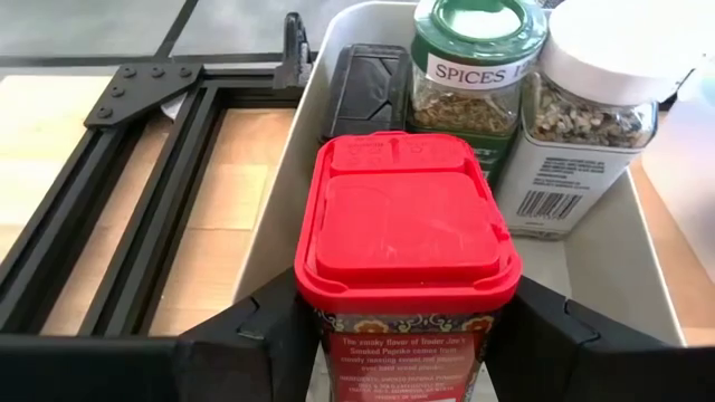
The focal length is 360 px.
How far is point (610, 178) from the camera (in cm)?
14.3
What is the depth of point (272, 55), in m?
1.673
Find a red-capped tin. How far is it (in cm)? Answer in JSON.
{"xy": [408, 251], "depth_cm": 7.1}
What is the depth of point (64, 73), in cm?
164.5
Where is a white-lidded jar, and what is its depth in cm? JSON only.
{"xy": [591, 101], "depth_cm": 11.6}
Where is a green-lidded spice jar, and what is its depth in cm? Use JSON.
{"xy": [469, 77], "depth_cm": 11.9}
